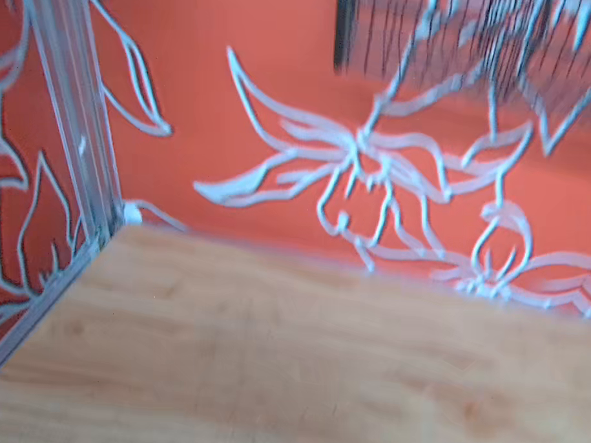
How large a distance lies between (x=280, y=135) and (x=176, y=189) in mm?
160

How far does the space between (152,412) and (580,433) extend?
40.1cm

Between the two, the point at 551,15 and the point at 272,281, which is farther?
the point at 272,281

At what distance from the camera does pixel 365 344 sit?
454 mm

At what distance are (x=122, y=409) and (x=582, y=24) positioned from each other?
51.8 centimetres

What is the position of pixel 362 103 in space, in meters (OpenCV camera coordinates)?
(0.075, -0.119, 0.467)

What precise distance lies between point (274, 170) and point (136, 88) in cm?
16.9

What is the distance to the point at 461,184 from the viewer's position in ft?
1.60

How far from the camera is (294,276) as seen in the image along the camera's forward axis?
0.53 metres

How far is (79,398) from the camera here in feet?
1.32

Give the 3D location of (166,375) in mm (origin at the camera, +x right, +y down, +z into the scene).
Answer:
(-112, 132, 419)

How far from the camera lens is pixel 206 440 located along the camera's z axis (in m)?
0.38

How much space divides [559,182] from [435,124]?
0.521 ft

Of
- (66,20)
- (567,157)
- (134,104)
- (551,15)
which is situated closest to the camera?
(551,15)

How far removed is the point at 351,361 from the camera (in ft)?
1.44

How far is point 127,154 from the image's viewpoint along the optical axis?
1.878 feet

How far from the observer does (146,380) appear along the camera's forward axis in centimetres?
41.6

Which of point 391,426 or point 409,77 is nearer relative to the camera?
point 391,426

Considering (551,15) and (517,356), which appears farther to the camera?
(517,356)

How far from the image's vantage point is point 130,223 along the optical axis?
1.943ft

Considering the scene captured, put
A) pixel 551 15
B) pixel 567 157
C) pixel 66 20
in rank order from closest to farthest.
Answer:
pixel 551 15, pixel 567 157, pixel 66 20

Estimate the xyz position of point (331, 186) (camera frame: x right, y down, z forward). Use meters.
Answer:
(0.048, -0.040, 0.530)

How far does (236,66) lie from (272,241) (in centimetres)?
20.3
